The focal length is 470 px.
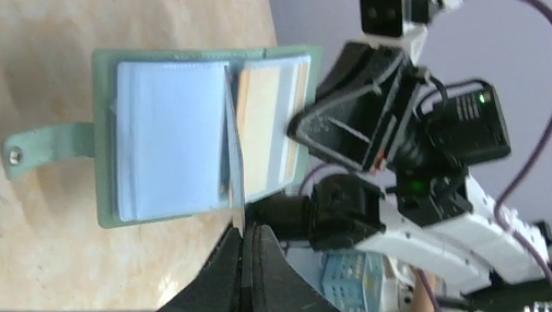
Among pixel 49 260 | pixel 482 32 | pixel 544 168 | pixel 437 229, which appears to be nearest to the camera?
pixel 49 260

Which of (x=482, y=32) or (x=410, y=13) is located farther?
(x=482, y=32)

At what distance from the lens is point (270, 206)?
1.958 ft

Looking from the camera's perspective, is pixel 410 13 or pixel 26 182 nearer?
pixel 26 182

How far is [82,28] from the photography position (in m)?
0.321

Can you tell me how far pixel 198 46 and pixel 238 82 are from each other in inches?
9.52

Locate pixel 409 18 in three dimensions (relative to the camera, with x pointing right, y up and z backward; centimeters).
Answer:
(10.8, 11.2, -39.5)

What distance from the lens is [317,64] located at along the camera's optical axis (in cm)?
32.5

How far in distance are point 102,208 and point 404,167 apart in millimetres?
291

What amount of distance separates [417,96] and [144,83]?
23.3 centimetres

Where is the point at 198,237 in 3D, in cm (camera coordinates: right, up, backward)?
(-7.8, -8.1, -46.3)

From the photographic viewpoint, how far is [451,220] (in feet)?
1.650

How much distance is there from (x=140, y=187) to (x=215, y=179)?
1.82 inches

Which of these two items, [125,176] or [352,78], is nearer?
[125,176]

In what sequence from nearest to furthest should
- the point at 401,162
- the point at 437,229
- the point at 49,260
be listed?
the point at 49,260 < the point at 401,162 < the point at 437,229

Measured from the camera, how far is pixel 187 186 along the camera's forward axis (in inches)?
10.78

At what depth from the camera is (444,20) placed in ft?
2.453

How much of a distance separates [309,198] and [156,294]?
0.859 ft

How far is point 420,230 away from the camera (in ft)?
1.855

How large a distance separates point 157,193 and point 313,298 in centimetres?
18.9

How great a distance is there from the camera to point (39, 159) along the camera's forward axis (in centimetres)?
25.5

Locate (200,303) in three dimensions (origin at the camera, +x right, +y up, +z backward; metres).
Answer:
(-0.014, -0.028, -0.086)

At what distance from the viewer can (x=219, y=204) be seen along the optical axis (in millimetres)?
292
